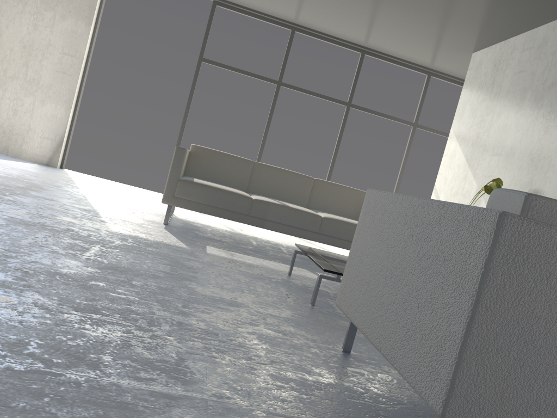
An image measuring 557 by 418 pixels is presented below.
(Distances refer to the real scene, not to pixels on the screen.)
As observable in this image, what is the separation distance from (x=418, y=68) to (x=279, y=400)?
600 cm

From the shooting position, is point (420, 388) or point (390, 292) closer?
point (420, 388)

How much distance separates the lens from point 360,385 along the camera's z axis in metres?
1.47

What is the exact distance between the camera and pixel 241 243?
147 inches

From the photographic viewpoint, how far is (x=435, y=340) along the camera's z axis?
1058 mm

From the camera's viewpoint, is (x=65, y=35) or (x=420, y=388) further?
(x=65, y=35)

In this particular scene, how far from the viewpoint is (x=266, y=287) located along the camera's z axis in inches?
96.5

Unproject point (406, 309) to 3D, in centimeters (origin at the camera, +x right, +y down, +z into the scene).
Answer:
(32, 25, 122)

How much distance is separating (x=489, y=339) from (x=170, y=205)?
293 cm

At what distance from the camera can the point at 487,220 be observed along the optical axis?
38.7 inches

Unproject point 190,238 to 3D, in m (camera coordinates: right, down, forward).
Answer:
(-0.60, 0.20, 3.29)

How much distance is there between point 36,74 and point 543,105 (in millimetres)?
5279

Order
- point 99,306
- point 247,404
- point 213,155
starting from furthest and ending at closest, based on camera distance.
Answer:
point 213,155
point 99,306
point 247,404

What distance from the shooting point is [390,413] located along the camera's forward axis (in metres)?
1.33

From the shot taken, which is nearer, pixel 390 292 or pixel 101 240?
pixel 390 292

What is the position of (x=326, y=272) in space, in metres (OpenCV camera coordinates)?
(0.34, 0.45, 3.40)

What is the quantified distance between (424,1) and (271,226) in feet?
8.57

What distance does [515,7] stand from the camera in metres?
4.13

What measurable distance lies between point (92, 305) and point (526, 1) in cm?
412

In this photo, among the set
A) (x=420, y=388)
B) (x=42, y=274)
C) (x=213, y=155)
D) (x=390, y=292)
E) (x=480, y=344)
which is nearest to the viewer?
(x=480, y=344)

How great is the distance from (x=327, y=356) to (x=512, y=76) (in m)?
3.99

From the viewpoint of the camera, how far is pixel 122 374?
1.14m

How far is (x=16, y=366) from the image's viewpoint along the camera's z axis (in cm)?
104
